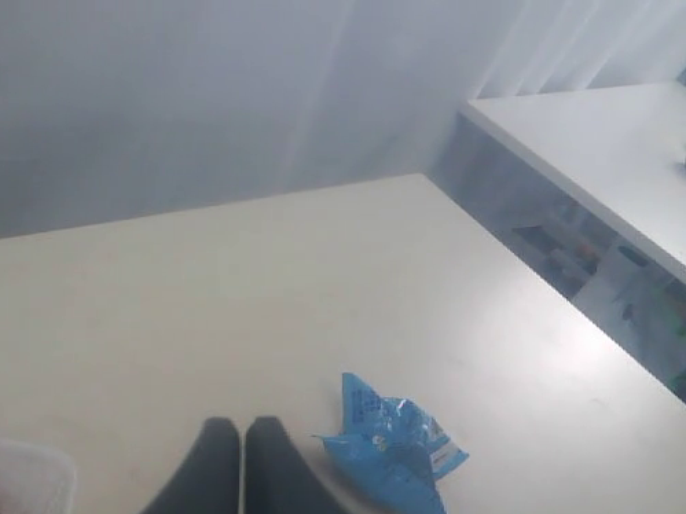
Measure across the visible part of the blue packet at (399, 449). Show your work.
True size ≈ 8.4 cm
Edge pixels: (375, 499), (420, 408)
Size in the image = √((420 - 375)² + (499 - 408)²) = 102 px
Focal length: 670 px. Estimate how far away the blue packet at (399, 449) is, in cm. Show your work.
Distance = focal length · true size / size in the image = 670 · 8.4 / 102 = 55.2 cm
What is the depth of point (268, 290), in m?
0.706
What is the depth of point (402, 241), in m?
0.875
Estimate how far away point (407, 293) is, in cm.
79.1
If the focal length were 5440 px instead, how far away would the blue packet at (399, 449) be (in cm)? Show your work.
Distance = focal length · true size / size in the image = 5440 · 8.4 / 102 = 448.0 cm
